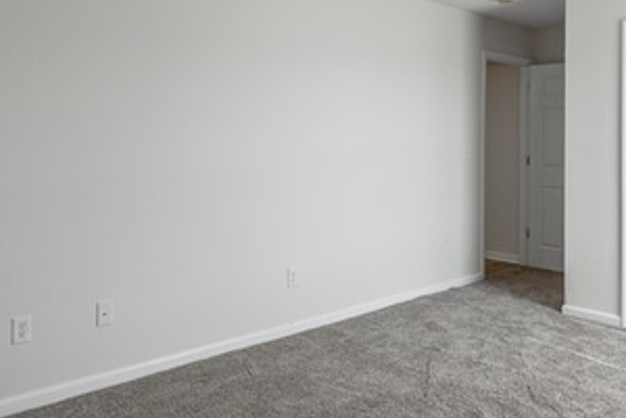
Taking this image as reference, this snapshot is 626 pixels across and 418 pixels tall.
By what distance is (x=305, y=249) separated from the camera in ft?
13.6

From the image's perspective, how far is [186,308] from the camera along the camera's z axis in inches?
141

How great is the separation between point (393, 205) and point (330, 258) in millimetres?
735

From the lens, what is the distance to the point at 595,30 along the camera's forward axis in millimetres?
4054

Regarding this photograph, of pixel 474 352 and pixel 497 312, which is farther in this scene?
pixel 497 312

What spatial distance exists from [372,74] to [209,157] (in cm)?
152

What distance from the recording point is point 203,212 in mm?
3587

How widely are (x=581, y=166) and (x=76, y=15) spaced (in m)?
3.41

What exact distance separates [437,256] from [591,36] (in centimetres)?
211

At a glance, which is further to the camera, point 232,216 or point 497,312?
point 497,312

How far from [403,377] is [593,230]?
191 cm

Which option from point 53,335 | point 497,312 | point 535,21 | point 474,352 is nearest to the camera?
point 53,335

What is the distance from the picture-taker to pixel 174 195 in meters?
3.45

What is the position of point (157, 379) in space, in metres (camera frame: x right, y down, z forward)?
(-0.79, 0.85, 3.36)

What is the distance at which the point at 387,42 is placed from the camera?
4.51m

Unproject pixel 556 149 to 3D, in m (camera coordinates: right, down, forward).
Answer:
(2.35, -0.58, 5.74)

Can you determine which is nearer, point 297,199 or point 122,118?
point 122,118

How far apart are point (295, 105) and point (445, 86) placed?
1.66 meters

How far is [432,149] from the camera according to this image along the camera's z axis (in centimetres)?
498

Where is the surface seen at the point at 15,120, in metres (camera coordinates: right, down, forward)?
(-1.35, -0.42, 2.88)

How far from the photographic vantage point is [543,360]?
353 centimetres

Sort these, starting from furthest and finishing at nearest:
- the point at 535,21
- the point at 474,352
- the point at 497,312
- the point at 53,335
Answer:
the point at 535,21 → the point at 497,312 → the point at 474,352 → the point at 53,335

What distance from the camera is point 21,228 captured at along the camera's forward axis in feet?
9.66
